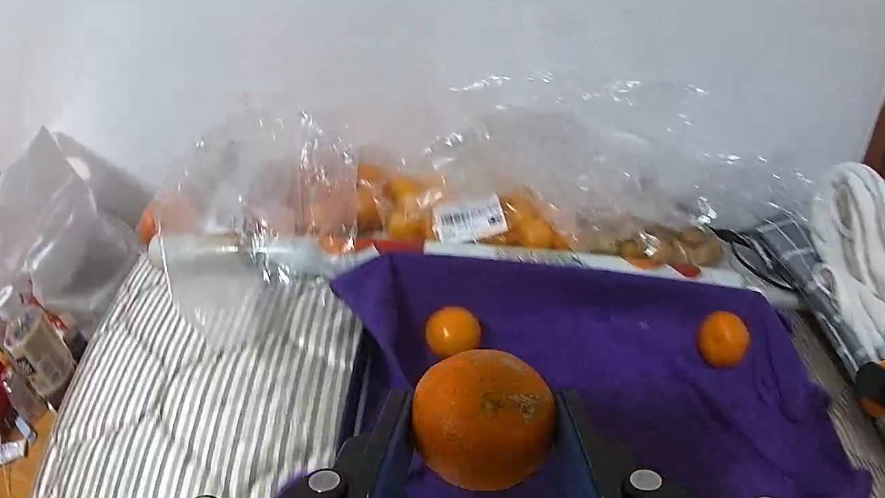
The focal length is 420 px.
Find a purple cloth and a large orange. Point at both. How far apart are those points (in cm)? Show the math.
Purple cloth: pixel (747, 431), depth ≈ 24.5 cm
Large orange: pixel (484, 409), depth ≈ 10.1 cm
Offset in the image plane ≈ 19.9 cm
Depth offset = 24.5 - 10.1 = 14.4 cm
Total distance = sqrt(offset in the image plane^2 + depth offset^2) = sqrt(19.9^2 + 14.4^2) = 24.6 cm
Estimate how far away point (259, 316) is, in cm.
27.7
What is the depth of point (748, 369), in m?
0.29
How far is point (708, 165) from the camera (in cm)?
34.5
